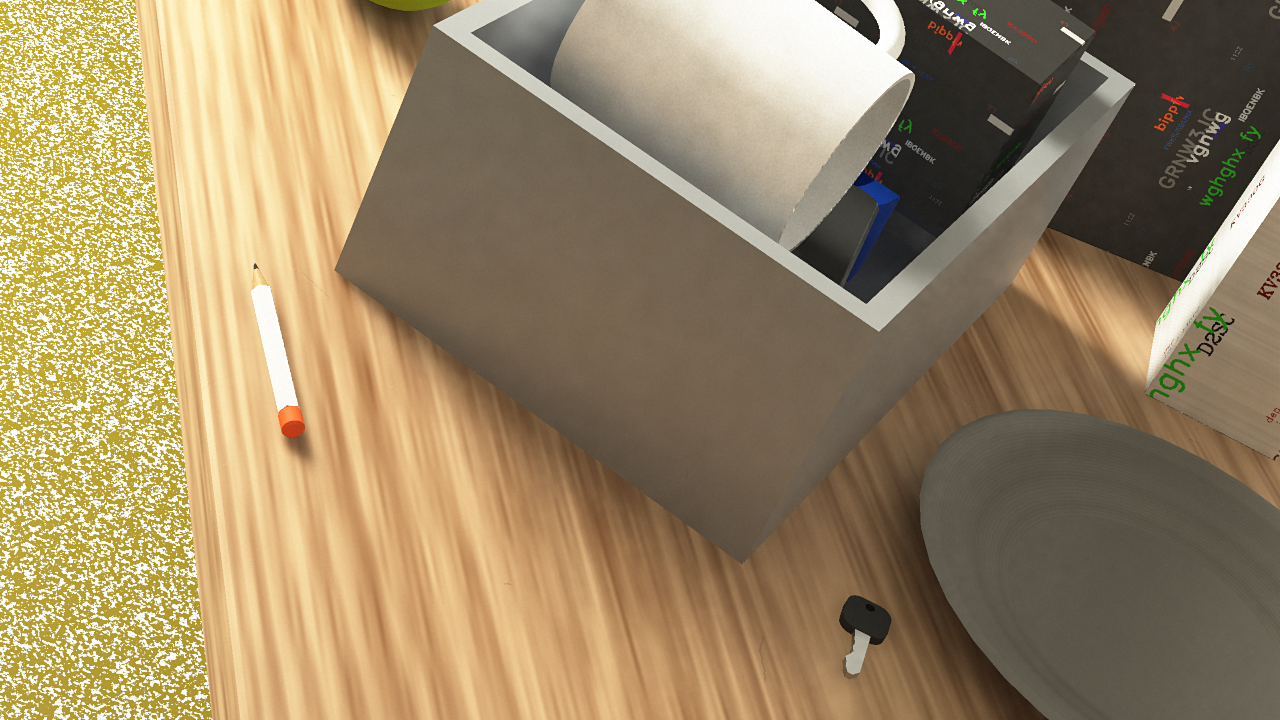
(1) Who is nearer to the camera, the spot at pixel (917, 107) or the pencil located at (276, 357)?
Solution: The pencil located at (276, 357)
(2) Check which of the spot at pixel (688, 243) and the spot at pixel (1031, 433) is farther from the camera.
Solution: The spot at pixel (1031, 433)
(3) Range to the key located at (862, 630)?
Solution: ~89.9 cm
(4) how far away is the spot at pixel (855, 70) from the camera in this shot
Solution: ~88.9 cm
